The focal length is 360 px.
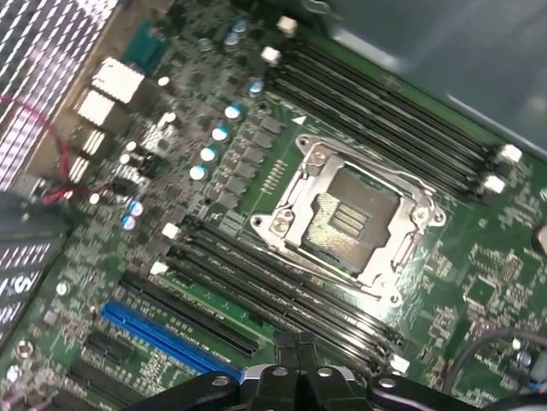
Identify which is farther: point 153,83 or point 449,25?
point 153,83

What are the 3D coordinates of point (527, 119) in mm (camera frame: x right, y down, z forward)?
(139, -47, 194)

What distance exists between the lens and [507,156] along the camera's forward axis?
0.202m

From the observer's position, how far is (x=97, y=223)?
217mm

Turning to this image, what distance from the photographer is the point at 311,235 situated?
0.697 feet

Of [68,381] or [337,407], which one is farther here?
[68,381]

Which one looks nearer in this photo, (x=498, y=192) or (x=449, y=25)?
(x=449, y=25)

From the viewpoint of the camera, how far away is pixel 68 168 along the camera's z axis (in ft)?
0.666

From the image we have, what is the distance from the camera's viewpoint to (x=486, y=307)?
21.4 cm

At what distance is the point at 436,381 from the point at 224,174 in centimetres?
17.9

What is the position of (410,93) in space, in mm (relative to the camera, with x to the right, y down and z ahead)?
(85, -69, 221)

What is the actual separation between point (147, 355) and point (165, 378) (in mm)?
17

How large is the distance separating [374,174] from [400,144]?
2.4 cm

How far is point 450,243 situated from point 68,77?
230mm

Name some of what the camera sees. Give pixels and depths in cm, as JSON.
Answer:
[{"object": "green board", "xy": [496, 291], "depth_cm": 21.5}]

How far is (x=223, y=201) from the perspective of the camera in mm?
210

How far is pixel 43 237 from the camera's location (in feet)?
0.637

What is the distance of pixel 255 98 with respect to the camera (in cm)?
22.0
